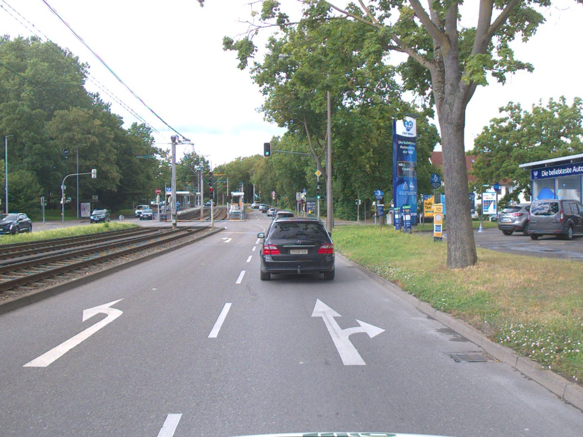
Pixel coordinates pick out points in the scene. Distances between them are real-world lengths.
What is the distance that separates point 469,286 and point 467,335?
2930mm

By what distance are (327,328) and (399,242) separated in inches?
532

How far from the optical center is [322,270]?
1295 centimetres

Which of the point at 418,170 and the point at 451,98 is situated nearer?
the point at 451,98

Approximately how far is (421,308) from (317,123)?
35.3 meters

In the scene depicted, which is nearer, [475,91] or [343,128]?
[475,91]

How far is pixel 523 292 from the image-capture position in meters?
9.07

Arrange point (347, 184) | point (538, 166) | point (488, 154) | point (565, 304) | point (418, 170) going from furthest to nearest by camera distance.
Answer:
point (488, 154) → point (347, 184) → point (418, 170) → point (538, 166) → point (565, 304)

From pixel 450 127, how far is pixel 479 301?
496 cm

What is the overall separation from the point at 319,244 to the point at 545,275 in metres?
4.71

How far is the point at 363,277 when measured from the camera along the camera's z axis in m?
14.5

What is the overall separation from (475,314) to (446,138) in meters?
5.57

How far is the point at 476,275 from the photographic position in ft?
38.7

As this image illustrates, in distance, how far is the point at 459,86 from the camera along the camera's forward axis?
12599 mm

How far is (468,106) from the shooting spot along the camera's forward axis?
1278 centimetres

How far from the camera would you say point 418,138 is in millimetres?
44203

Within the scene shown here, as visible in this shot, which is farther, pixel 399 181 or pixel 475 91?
pixel 399 181

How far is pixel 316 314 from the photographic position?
30.4 feet

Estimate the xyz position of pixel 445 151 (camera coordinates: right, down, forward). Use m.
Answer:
(3.39, -1.41, 12.78)

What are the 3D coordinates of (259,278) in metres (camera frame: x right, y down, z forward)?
(-0.79, 1.40, 14.49)

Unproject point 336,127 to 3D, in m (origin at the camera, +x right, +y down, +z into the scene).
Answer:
(3.19, -6.25, 42.03)

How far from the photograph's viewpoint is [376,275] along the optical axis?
14410 mm

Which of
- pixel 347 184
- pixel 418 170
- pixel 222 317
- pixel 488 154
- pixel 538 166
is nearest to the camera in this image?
pixel 222 317
